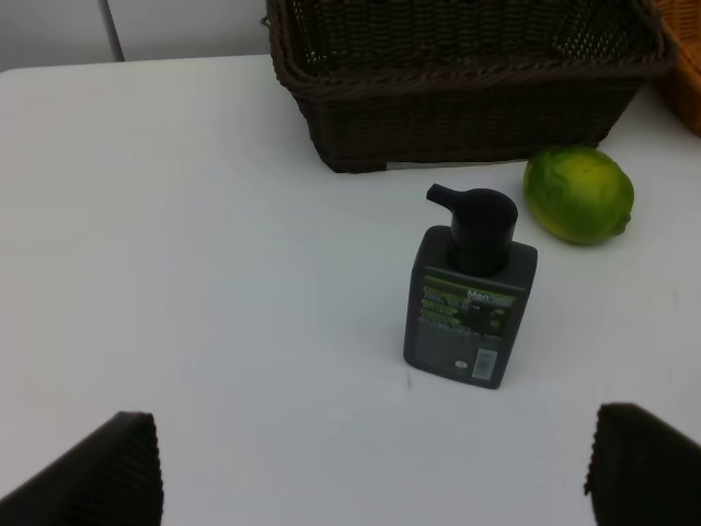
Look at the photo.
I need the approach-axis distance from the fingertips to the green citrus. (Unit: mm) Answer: 340 millimetres
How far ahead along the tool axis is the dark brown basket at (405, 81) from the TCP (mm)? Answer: 368 millimetres
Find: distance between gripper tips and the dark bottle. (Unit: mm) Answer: 232 millimetres
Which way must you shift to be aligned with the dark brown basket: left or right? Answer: right
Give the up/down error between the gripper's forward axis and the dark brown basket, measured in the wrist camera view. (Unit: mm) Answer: up: 14 millimetres
